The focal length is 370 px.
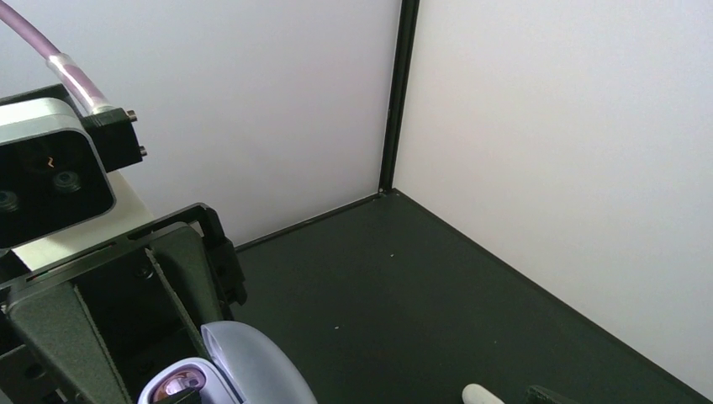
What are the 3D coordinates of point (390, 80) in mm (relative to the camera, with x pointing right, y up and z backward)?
(96, 309, -915)

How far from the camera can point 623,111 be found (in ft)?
1.848

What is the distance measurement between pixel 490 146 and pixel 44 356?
77.9 centimetres

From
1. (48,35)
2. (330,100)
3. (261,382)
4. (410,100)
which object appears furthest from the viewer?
(410,100)

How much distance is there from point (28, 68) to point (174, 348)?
1.782 ft

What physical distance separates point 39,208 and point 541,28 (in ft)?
2.386

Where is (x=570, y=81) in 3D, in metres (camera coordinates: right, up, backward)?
(0.369, 0.206, -0.610)

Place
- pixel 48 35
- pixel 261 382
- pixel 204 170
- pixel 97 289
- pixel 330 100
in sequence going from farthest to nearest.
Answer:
pixel 330 100
pixel 204 170
pixel 48 35
pixel 97 289
pixel 261 382

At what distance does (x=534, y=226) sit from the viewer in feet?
2.444

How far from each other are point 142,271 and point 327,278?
599 mm

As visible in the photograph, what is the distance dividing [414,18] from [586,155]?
1.551ft

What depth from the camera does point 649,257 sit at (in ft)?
1.949

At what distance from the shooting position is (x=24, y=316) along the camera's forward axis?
0.417 ft

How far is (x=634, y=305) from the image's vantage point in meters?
0.635

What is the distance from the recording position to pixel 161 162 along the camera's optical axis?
25.93 inches

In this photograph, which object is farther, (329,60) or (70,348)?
(329,60)

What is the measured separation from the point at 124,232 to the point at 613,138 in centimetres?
68.5

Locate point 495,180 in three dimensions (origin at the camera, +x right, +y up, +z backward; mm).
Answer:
(310, 49, -785)

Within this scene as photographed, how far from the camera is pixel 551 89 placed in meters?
0.638

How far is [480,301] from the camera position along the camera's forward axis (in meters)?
0.712

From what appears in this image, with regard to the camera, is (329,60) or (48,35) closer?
(48,35)

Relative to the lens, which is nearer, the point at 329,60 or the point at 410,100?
the point at 329,60

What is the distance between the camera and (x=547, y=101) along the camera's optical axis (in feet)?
2.131
